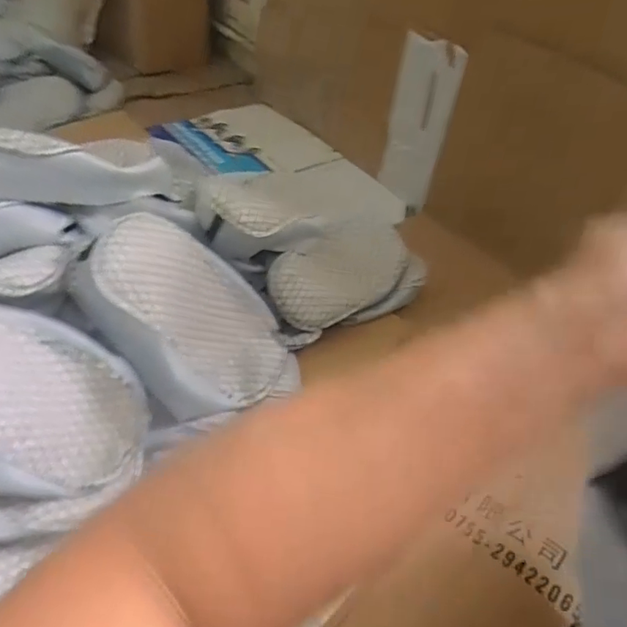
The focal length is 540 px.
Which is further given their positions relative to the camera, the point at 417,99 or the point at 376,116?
the point at 376,116

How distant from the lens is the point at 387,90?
51.84 inches

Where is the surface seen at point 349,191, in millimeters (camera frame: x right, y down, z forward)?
(89, -301, 1342)

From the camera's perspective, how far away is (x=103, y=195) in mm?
761

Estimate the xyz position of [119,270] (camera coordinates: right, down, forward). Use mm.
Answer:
(-249, -55, 695)

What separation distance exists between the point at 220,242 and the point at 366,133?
0.702 metres

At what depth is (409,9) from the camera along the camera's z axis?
3.997 feet

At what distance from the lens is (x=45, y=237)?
698 millimetres

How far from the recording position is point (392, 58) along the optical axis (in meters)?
1.282

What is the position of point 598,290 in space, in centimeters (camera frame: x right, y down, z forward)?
(12.3, -1.0, 23.6)

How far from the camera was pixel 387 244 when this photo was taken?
1.039 meters

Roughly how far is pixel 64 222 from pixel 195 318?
21.2cm

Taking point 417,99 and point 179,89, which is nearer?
point 417,99

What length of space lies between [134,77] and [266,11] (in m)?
0.500

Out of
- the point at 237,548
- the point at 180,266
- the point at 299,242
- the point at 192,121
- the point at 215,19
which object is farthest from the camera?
the point at 215,19

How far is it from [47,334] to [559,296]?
1.969ft

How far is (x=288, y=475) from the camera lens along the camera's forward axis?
0.662 ft

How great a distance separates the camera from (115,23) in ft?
5.559

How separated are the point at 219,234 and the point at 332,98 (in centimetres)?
76.2

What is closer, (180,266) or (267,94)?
(180,266)

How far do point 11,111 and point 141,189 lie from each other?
3.004 ft

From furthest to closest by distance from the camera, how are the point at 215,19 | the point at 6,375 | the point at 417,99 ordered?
1. the point at 215,19
2. the point at 417,99
3. the point at 6,375

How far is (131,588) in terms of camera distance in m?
0.176
